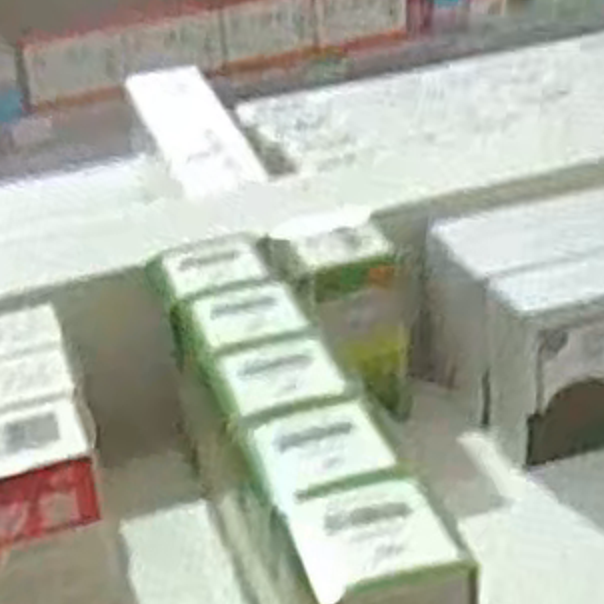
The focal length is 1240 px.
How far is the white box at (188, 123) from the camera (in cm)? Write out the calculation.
Edges: (153, 70), (231, 191)
Physical span ≈ 8.6 cm
Span in the image = √((231 − 153)² + (191 − 70)²) = 144 px
Distance from the camera = focal length × physical span / span in the image = 1240 × 8.6 / 144 = 74.1 cm
